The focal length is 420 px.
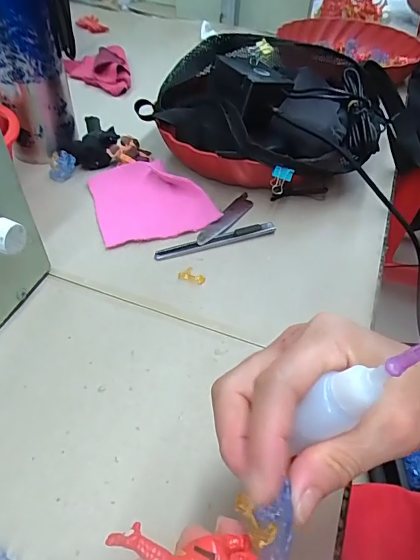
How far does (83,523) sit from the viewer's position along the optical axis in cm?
24.1

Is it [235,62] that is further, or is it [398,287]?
[398,287]

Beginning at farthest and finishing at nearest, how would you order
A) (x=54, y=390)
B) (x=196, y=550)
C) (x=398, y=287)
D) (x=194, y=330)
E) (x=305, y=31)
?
(x=398, y=287), (x=305, y=31), (x=194, y=330), (x=54, y=390), (x=196, y=550)

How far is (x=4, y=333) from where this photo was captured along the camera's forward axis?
1.076ft

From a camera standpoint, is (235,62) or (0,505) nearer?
(0,505)

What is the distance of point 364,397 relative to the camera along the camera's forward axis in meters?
0.157

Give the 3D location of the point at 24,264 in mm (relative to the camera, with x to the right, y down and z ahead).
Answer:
(-151, -13, 337)

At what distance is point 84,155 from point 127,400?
1.005 feet

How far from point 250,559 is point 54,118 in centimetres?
47.4

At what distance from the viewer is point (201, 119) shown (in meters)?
0.447

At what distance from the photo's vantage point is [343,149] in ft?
1.446

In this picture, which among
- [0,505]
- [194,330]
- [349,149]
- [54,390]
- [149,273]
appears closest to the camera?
[0,505]

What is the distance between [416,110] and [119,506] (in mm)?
926

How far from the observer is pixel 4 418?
0.926 ft

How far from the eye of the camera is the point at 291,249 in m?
0.414

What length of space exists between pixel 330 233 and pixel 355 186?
9.5 centimetres

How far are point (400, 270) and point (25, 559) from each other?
1.160 meters

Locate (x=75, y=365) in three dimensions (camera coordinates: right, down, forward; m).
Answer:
(-0.102, 0.065, 0.312)

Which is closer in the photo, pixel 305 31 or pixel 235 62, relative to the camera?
pixel 235 62

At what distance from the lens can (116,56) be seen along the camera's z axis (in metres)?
0.682

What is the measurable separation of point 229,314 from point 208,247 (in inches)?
3.20

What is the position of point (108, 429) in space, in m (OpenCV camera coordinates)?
(-0.069, 0.101, 0.280)

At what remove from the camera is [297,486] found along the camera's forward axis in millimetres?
159
